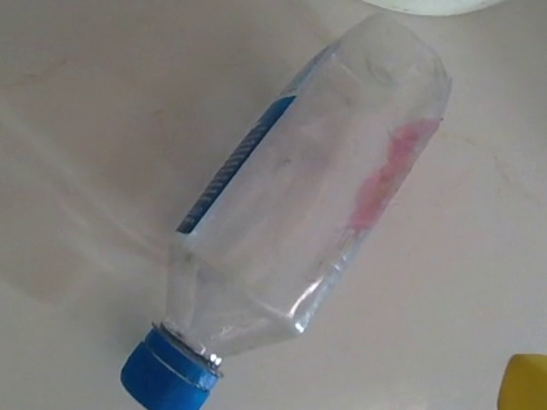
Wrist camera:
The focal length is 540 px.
Turning the picture 90 degrees clockwise into portrait, which half would hold the blue cap seen at column 166, row 376, the top or bottom?
Answer:
top
To make the bottle seen at column 265, row 241's bounding box enclose the blue cap seen at column 166, row 376 as well, do you extend it on the left or right side?
Answer:
left
